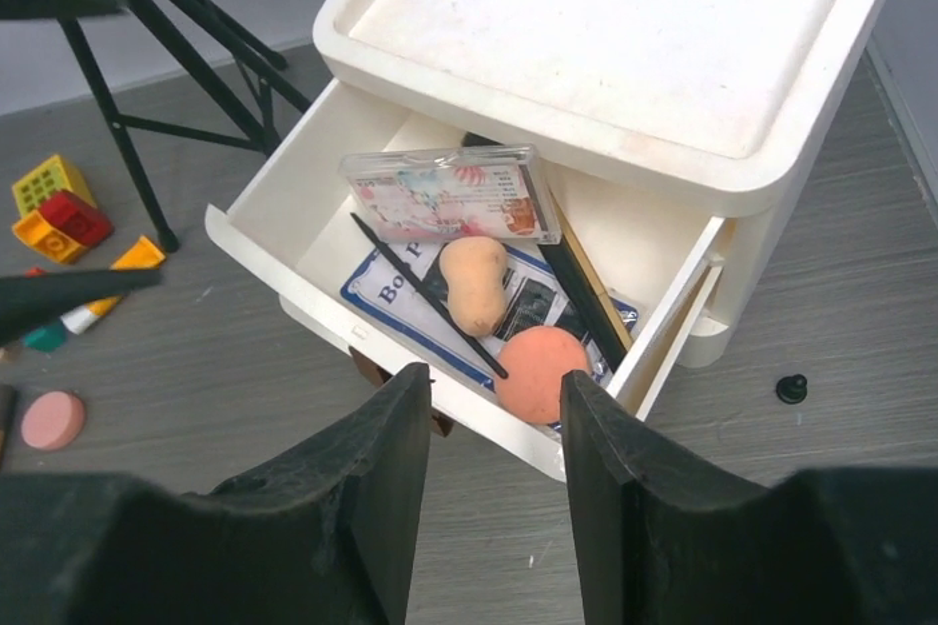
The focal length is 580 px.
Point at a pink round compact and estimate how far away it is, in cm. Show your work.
Pixel: (56, 414)
Edge pixels: (23, 420), (84, 420)
Size in the image = 84 - 23 = 61 px
Real size ~ 6.1 cm
Depth = focal length * real size / size in the image = 580 * 6.1 / 61 = 58.0 cm
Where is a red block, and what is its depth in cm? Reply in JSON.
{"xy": [68, 214], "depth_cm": 61.0}
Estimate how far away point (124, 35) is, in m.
0.708
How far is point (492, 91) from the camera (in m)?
0.282
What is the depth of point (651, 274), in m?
0.321
